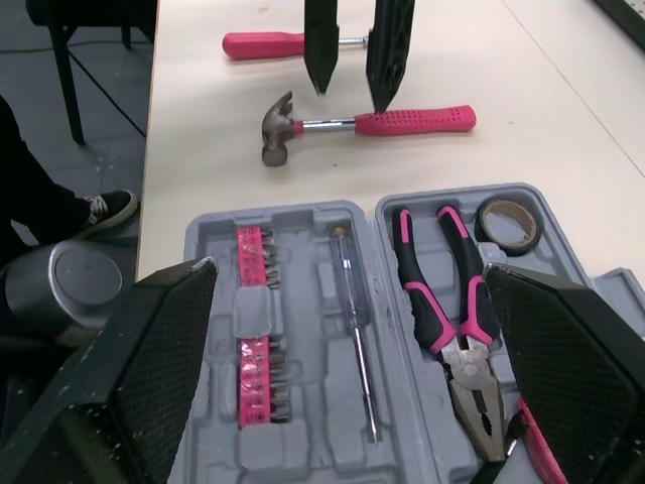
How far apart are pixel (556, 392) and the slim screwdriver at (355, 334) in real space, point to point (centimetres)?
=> About 15.3cm.
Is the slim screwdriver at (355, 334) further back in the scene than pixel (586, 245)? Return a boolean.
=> False
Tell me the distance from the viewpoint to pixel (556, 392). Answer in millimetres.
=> About 71mm.
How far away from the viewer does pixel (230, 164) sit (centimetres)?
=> About 31.3cm.
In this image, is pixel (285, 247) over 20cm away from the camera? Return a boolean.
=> True
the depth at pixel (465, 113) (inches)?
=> About 12.7in.
